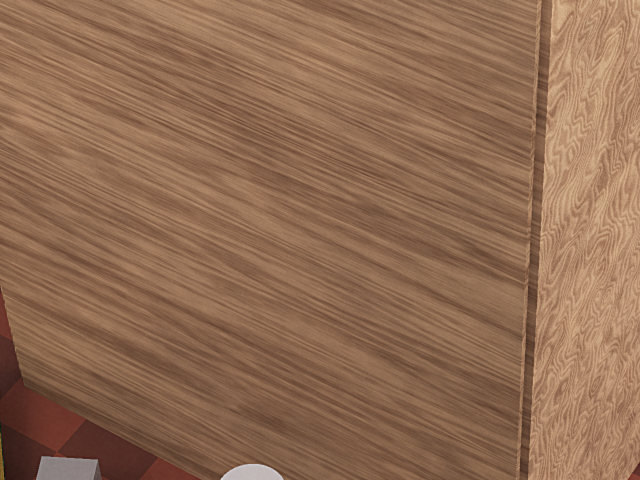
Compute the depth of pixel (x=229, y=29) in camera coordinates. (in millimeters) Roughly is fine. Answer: Approximately 971 millimetres.
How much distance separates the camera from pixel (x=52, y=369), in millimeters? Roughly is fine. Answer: Approximately 1295 millimetres.
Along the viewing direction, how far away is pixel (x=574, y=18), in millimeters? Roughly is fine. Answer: Approximately 874 millimetres.
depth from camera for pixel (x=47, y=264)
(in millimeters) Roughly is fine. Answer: Approximately 1213 millimetres.
